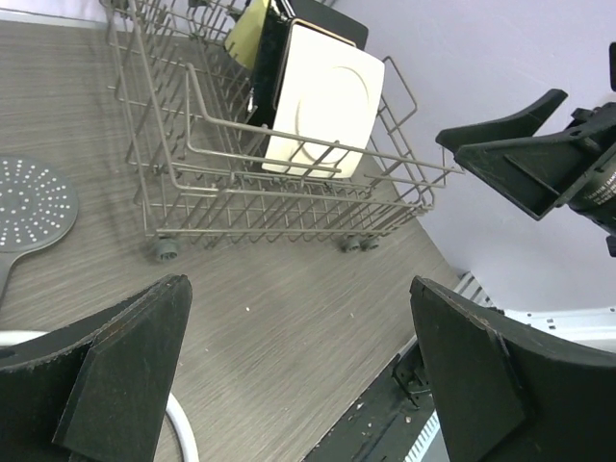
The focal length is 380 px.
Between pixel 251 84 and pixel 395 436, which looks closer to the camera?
pixel 395 436

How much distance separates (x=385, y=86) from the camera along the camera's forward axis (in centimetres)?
86.7

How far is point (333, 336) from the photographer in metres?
0.566

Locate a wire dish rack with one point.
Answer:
[241, 178]

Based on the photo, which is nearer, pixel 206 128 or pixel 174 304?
pixel 174 304

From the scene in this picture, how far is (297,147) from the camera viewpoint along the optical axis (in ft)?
1.946

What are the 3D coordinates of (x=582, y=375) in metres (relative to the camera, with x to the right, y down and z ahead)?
(0.042, 0.022, 0.057)

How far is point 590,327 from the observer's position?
505mm

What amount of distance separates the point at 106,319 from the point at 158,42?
699 millimetres

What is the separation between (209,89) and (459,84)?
1.631 ft

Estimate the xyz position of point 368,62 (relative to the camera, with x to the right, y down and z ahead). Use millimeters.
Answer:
(97, -281, 618)

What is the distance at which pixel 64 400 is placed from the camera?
0.071 meters

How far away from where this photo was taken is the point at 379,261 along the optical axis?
717mm

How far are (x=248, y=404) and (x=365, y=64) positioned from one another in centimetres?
53.4

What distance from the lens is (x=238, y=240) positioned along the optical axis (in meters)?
0.544

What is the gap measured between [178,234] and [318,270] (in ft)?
0.789

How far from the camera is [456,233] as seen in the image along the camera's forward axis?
0.860 meters

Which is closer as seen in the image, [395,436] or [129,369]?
[129,369]

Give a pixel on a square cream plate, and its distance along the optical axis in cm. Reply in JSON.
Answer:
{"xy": [322, 101], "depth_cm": 58.5}
